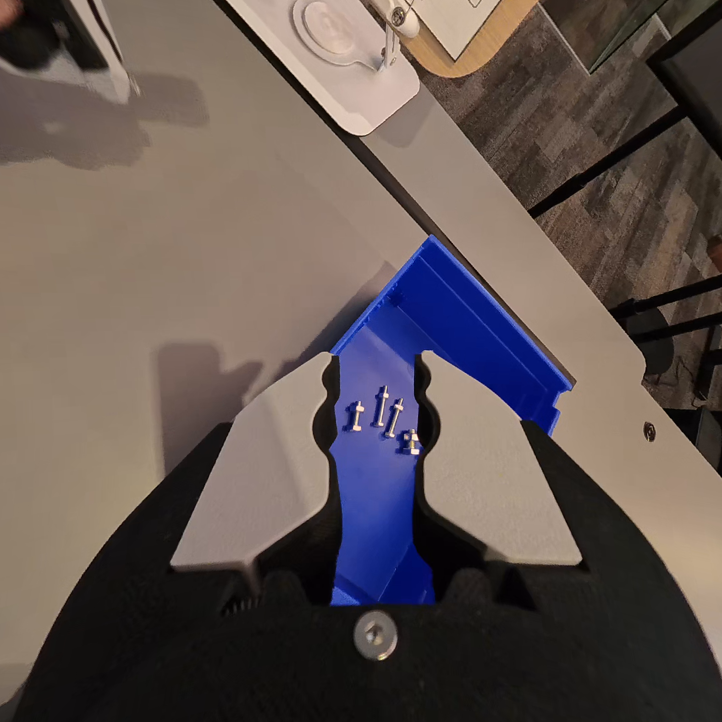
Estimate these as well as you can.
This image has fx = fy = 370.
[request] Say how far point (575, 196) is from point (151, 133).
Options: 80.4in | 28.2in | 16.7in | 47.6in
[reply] 80.4in
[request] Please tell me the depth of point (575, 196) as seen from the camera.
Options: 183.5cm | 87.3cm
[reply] 183.5cm
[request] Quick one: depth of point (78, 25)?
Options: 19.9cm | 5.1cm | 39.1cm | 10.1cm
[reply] 19.9cm
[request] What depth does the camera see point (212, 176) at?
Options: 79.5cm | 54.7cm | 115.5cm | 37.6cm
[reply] 37.6cm
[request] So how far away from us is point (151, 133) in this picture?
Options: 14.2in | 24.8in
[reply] 14.2in
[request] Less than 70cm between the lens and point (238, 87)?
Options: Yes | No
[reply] Yes
